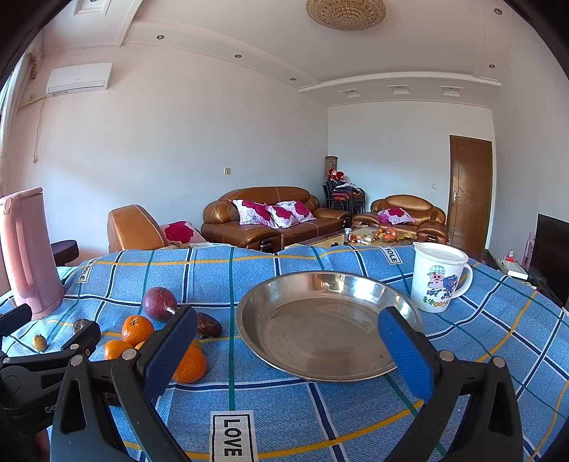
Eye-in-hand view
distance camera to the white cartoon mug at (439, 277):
268 millimetres.
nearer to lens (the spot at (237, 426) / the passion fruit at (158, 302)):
The spot at (237, 426).
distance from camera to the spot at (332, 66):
2534 millimetres.
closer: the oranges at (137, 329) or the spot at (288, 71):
The oranges at (137, 329).
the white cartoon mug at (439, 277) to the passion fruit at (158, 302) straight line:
405 millimetres.
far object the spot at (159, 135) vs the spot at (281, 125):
The spot at (281, 125).
